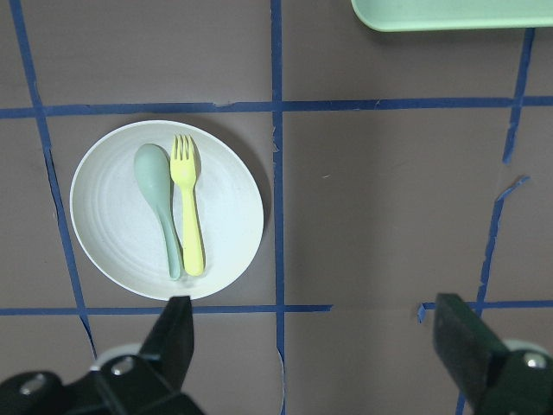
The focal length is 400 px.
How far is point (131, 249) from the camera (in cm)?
44.7
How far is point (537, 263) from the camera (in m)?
0.461
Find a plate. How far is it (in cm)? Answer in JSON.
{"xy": [113, 215], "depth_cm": 43.3}
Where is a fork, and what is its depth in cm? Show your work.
Location: (188, 215)
Opposite edges: (183, 134), (191, 275)
Size in pixels = sqrt((191 - 183)^2 + (275 - 134)^2) = 141 px
Real size ≈ 15.3 cm
Distance from the camera = focal length * real size / size in pixels = 400 * 15.3 / 141 = 43.4 cm
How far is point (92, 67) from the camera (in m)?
0.387
